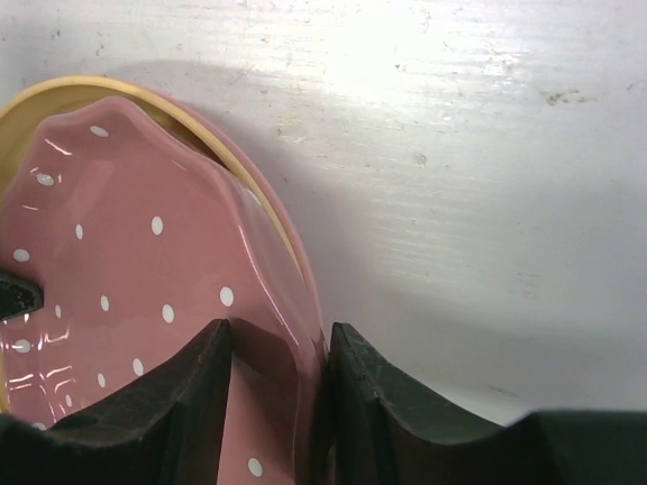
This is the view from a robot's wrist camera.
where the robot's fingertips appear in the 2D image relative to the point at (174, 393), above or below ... above
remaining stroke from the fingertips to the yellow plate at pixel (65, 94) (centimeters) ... 8.9
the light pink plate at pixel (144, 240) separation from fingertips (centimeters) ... 6.2
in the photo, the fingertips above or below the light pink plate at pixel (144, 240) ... below
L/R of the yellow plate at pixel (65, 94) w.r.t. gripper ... left
